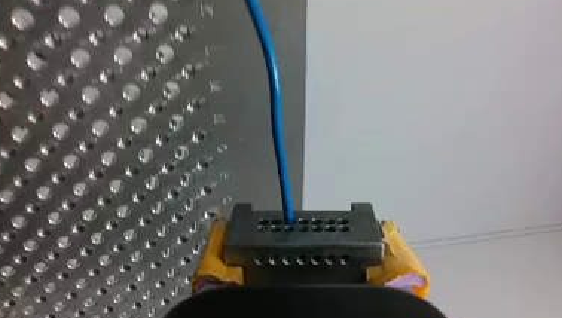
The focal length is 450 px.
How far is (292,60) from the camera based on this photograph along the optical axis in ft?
0.789

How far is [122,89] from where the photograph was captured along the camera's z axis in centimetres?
23.6

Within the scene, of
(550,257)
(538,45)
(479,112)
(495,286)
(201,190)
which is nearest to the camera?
(201,190)

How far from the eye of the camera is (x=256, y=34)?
22.9cm

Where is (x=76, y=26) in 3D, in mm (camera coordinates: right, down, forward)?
(-95, -62, 215)

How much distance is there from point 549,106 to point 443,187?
0.324 meters

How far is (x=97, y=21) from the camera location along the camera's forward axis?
0.216m

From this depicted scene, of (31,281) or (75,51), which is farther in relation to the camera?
(31,281)

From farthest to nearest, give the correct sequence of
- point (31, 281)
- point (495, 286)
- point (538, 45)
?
point (495, 286)
point (538, 45)
point (31, 281)

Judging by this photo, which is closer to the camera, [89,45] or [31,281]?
[89,45]

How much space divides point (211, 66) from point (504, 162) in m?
1.150

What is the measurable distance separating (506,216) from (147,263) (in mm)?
1271

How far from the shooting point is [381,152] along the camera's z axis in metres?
1.099

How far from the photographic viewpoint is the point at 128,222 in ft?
0.933

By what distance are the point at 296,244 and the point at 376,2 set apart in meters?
0.857

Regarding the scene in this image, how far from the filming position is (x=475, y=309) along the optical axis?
1.127 metres

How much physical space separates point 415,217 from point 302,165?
3.445ft

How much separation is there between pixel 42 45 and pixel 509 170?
48.85 inches

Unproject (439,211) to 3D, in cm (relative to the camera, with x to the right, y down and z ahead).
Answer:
(44.8, 14.9, 125.1)

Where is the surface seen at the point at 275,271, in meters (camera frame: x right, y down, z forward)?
(-0.001, 0.030, 0.118)

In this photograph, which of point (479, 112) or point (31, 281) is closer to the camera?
point (31, 281)

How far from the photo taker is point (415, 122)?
1065 millimetres

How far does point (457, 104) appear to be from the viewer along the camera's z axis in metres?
1.058
